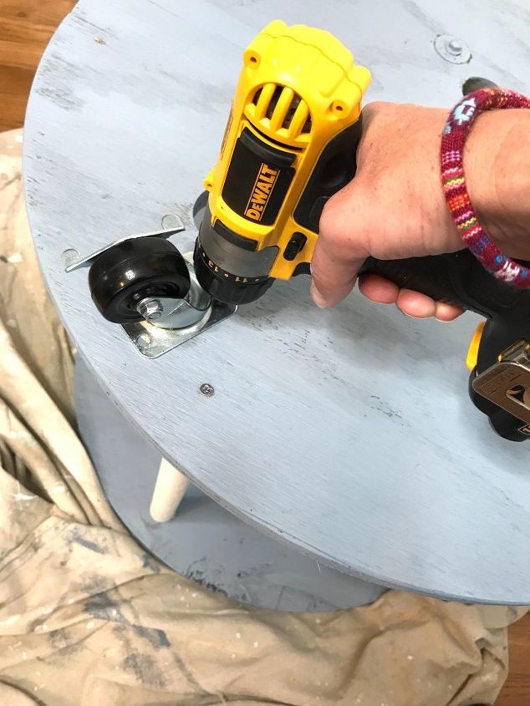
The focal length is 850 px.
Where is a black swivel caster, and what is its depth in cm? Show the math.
Position in the image: (136, 277)
Edge pixels: (92, 296), (183, 258)
Apparent size = √((183 - 92)² + (296 - 258)²) = 99 px
Real size ≈ 5.5 cm
Distance = focal length × real size / apparent size = 850 × 5.5 / 99 = 47.2 cm
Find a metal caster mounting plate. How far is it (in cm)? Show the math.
Position in the image: (172, 336)
Edge pixels: (134, 343), (236, 307)
Apparent size = √((236 - 134)² + (343 - 307)²) = 108 px
Real size ≈ 6.8 cm
Distance = focal length × real size / apparent size = 850 × 6.8 / 108 = 53.5 cm
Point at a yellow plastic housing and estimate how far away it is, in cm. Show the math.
Position in the image: (289, 120)
Edge pixels: (269, 273), (312, 27)
Apparent size = √((312 - 269)² + (273 - 27)²) = 250 px
Real size ≈ 12.2 cm
Distance = focal length × real size / apparent size = 850 × 12.2 / 250 = 41.5 cm
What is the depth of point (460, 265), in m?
0.494
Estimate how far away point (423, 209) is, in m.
0.433
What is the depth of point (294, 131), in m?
0.418
